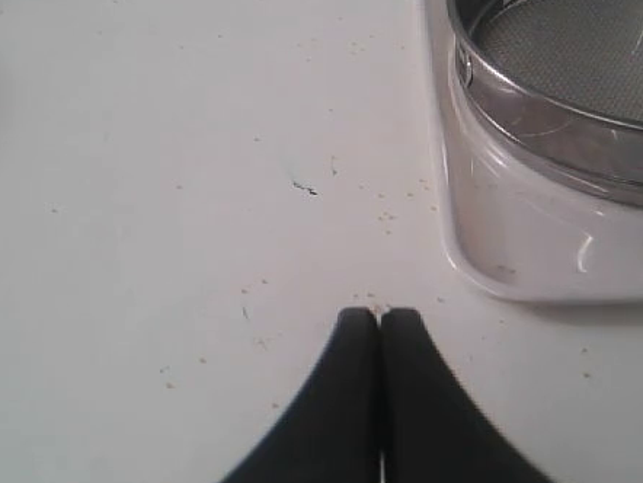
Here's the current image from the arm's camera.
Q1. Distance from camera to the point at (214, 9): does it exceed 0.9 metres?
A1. nope

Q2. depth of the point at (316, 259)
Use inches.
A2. 11.8 inches or so.

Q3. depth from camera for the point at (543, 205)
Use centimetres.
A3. That's 30.6 centimetres.

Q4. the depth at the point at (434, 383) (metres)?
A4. I'd estimate 0.092 metres.

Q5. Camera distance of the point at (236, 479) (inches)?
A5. It's 2.9 inches away.

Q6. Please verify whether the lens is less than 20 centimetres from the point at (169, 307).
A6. nope

